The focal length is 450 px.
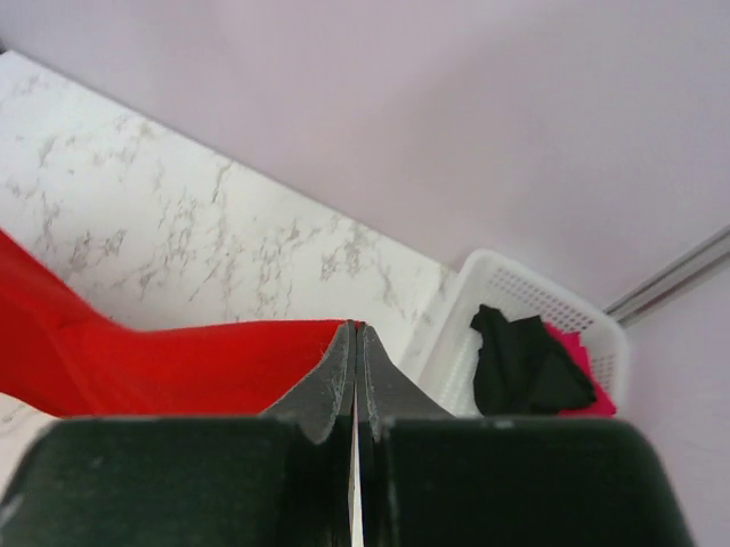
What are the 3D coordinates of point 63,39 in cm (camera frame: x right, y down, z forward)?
(-51.3, -40.3, 75.5)

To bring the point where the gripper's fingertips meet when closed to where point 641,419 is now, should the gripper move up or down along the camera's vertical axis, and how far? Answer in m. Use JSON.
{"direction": "down", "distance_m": 0.157}

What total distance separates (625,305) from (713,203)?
0.636ft

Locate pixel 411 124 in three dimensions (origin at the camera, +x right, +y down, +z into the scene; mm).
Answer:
(65, -201, 596)

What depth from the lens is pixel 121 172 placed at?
736 millimetres

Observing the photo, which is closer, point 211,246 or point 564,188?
point 564,188

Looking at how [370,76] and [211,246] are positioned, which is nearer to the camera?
[370,76]

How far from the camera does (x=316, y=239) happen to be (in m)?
0.75

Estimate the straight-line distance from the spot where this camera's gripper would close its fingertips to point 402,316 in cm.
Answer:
56.0

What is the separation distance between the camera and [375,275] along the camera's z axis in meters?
0.73

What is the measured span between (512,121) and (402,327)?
33.3 centimetres

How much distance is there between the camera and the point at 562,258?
65.5 centimetres

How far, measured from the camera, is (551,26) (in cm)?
44.4

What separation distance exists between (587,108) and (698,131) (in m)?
0.11

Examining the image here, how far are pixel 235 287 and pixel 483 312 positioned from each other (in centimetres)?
38.2

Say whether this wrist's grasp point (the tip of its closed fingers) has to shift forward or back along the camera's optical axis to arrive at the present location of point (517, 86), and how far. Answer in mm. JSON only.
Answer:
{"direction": "forward", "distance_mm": 351}

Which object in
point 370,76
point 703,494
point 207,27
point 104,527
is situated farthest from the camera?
point 207,27

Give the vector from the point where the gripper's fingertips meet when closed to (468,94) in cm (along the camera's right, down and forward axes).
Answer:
(12.8, -23.7, 38.2)

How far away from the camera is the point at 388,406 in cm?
8.3

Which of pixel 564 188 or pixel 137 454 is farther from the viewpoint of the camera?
pixel 564 188

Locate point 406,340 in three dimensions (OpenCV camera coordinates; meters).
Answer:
(0.067, 0.100, 0.683)

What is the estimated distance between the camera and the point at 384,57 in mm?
542

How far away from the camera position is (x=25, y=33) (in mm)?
784

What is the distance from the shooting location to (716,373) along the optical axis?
46.5 cm

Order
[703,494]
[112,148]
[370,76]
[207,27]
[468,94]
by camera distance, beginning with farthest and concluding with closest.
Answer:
[112,148] → [207,27] → [370,76] → [468,94] → [703,494]

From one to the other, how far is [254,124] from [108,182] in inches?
10.11

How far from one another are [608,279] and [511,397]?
233 millimetres
